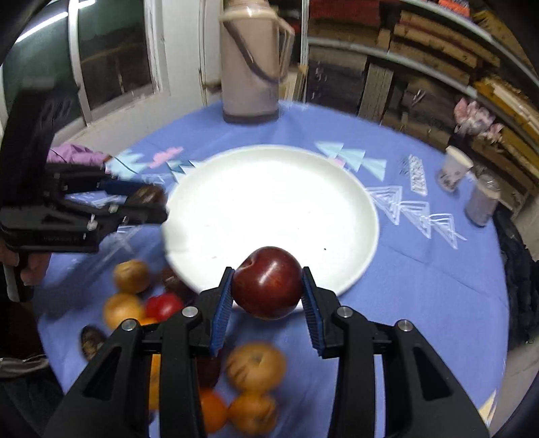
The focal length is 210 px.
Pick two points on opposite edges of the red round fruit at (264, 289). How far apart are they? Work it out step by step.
Actual size ≈ 4.0 cm
Edge pixels: (247, 311), (292, 255)
Size in pixels = √((292 − 247)² + (311 − 255)²) = 72 px
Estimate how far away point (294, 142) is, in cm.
41.5
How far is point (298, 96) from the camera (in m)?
1.218
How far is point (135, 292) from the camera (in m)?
0.173
